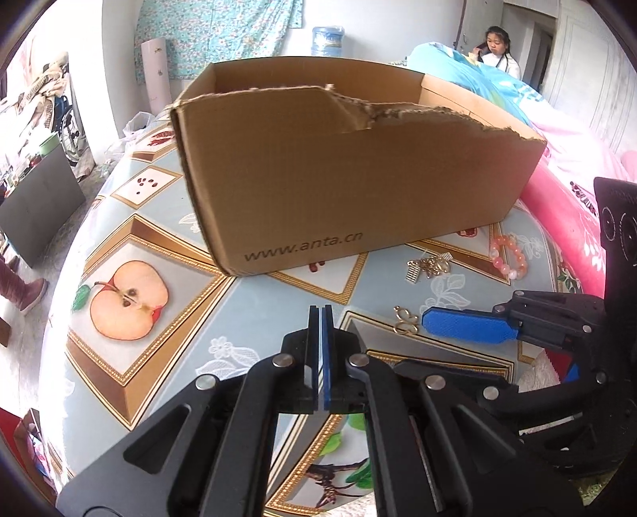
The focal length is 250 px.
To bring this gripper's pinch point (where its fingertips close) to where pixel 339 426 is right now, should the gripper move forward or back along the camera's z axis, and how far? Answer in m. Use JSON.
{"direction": "back", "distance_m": 0.028}

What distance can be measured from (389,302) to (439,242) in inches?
3.23

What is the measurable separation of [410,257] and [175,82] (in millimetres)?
2237

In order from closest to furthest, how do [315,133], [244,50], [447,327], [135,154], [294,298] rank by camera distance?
[315,133] < [447,327] < [294,298] < [135,154] < [244,50]

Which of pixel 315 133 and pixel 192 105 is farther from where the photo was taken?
pixel 315 133

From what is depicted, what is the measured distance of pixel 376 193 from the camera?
0.133 m

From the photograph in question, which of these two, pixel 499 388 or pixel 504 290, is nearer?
pixel 499 388

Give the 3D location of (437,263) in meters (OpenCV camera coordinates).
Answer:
(0.094, 0.008, 0.179)

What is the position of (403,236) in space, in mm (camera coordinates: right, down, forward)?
(64, -13, 179)

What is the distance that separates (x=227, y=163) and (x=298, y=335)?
78 millimetres

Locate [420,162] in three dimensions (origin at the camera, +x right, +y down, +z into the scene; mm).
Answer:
(56, -51, 123)

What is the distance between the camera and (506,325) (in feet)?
0.337

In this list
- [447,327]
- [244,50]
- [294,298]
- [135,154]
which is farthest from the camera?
[244,50]

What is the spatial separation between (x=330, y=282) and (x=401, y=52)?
2475mm

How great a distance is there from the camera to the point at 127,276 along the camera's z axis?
0.142 m

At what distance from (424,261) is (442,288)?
26 mm

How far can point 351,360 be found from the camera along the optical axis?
79 millimetres

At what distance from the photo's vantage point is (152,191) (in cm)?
20.7

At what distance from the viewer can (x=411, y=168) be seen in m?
0.125

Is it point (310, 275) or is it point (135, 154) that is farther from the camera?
point (135, 154)

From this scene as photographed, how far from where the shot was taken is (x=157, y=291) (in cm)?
14.0

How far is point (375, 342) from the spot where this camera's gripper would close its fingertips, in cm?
3.8

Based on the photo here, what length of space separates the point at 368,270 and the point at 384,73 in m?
0.278

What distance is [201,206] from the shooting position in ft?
0.344

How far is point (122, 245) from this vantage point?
6.22 inches

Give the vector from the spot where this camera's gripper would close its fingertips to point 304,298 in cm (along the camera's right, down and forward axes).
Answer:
(-1.0, -0.6, 2.2)

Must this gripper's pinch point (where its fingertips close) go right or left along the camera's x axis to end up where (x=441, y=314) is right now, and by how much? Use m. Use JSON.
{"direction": "right", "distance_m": 0.071}
